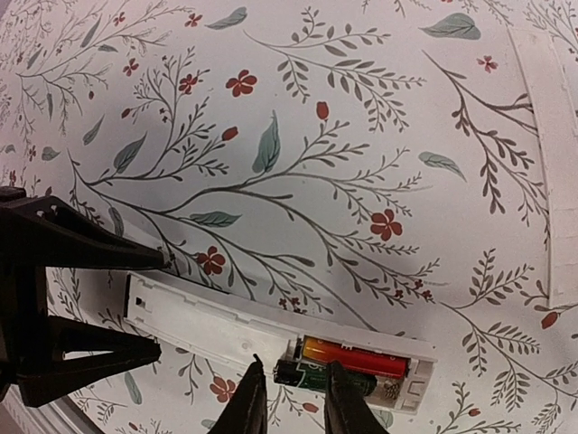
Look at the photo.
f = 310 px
Question: do i go right to grab the thin white cover strip at (546, 104)? (yes/no)
Answer: Yes

Question: For the gripper to line up with the thin white cover strip at (546, 104), what vertical move in the tool frame is needed?
Answer: Approximately 9.0 cm up.

Question: How much left-right adjustment before the fingers are lined up with the dark green-black battery?
Answer: That's 0.2 cm to the right.

